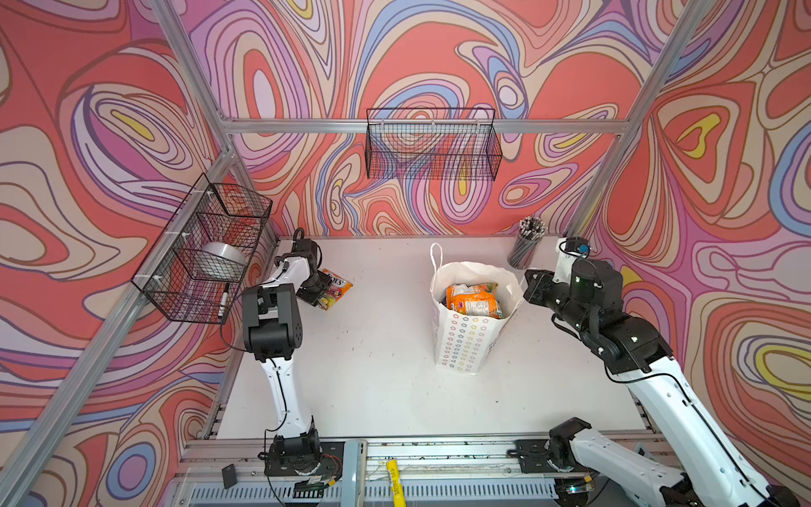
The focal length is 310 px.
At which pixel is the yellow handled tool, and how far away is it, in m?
(392, 465), 0.715 m
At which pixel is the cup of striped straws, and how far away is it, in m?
(532, 229), 1.016 m
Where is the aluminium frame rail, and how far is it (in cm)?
(378, 126), 90.2 cm
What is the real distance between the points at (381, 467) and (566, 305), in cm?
56.7
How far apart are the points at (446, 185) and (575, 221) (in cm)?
53.9
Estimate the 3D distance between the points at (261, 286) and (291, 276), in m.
0.073
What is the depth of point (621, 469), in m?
0.523
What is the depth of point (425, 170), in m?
1.073
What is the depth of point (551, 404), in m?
0.841
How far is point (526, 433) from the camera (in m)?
0.800
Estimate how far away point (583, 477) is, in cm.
72.7
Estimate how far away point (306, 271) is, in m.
0.762
